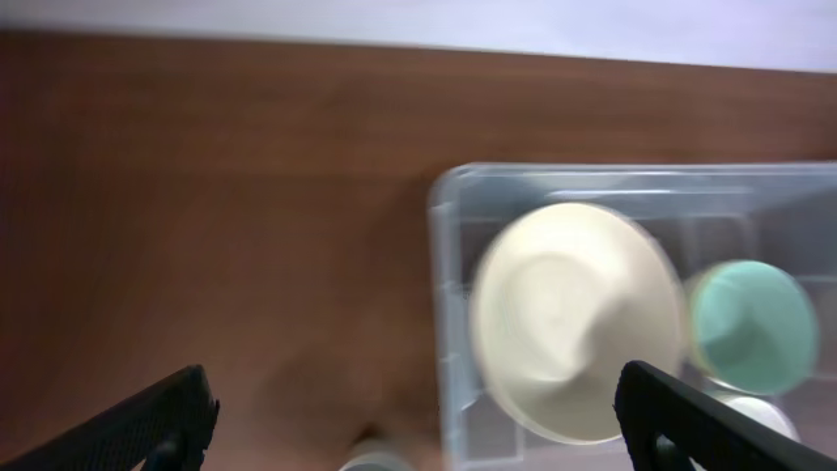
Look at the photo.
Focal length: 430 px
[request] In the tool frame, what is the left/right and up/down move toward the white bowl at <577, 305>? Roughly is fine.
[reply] Right by 155 mm, down by 172 mm.
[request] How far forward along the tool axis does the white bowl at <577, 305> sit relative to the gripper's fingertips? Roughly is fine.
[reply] Around 275 mm.
